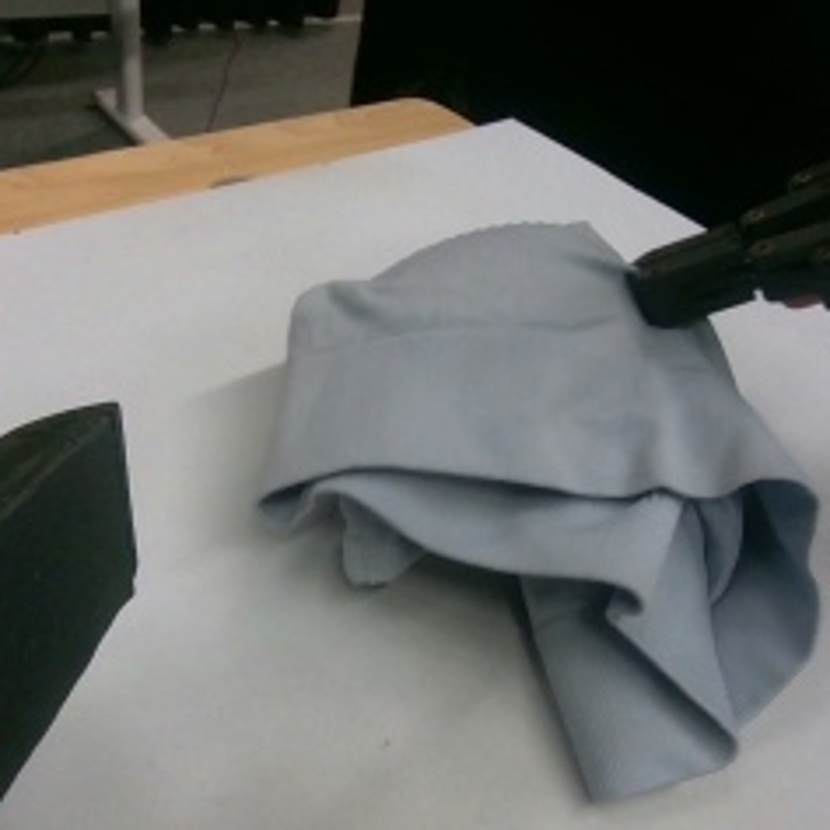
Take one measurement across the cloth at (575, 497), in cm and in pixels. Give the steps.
Actual size ≈ 21.8 cm
Opposite edges: (325, 284), (789, 679)
Apparent size = √((789 − 325)² + (679 − 284)²) = 609 px
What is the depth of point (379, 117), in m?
0.626
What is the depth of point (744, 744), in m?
0.259
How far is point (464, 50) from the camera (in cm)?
130.3
